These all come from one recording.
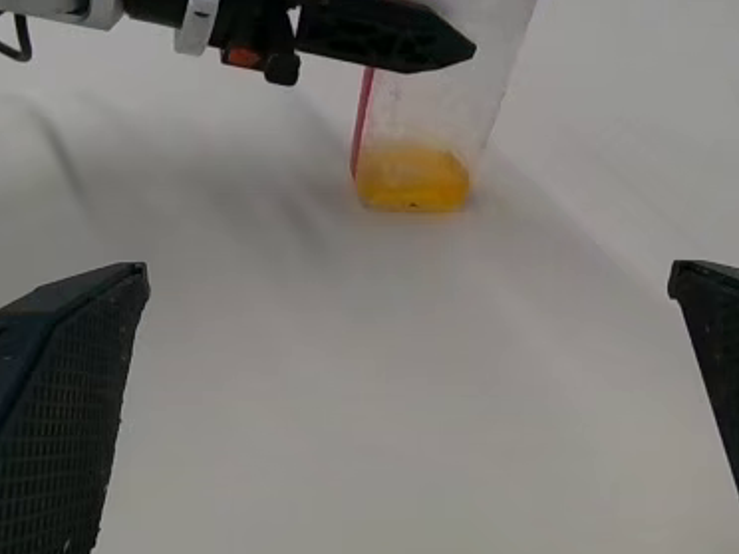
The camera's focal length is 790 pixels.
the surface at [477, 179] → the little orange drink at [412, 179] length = 47 millimeters
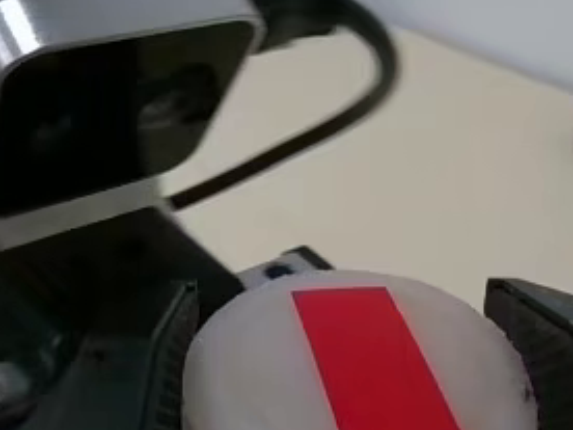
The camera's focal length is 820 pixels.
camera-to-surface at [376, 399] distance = 81 millimeters
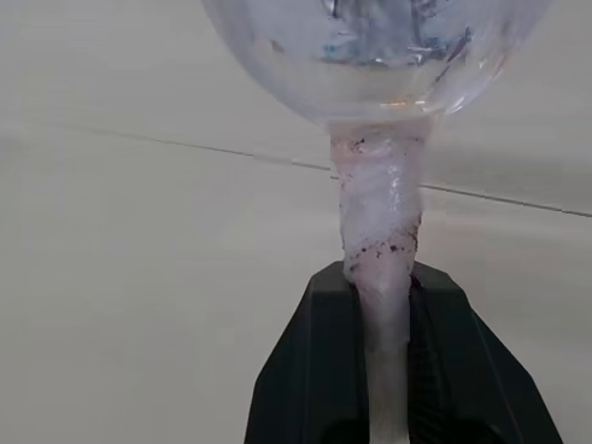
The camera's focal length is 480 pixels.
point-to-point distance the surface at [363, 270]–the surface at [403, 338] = 13 millimeters
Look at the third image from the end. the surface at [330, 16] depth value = 303 millimeters
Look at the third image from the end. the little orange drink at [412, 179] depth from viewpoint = 368 millimeters
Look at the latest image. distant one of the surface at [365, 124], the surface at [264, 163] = The surface at [264, 163]
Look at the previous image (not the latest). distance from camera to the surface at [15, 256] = 148 millimeters
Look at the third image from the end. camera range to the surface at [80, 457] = 80 millimeters
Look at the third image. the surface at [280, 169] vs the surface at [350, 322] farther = The surface at [280, 169]
